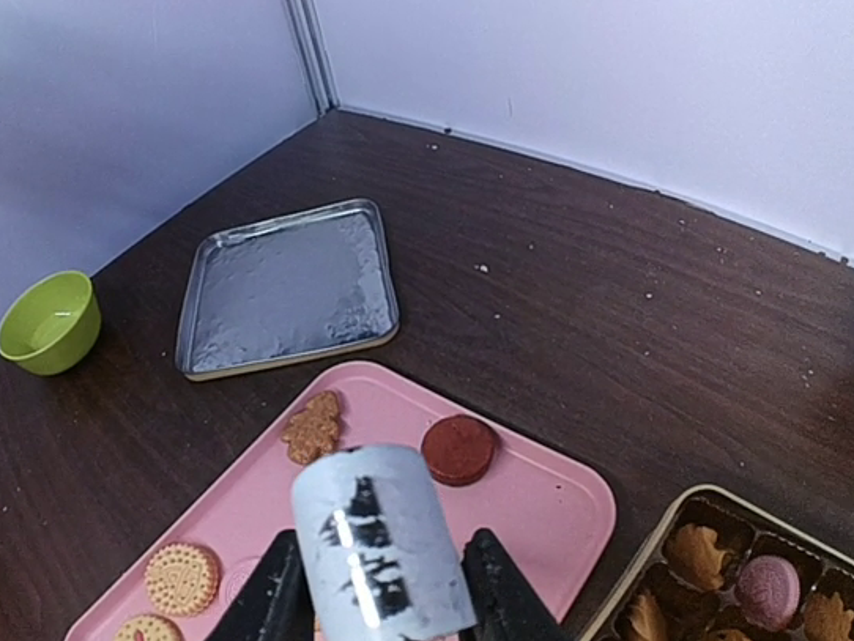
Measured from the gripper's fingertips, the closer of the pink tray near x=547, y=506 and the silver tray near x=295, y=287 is the pink tray.
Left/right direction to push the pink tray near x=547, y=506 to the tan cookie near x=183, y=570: left.
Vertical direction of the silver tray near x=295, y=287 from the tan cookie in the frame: up
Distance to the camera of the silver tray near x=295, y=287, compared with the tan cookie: farther.
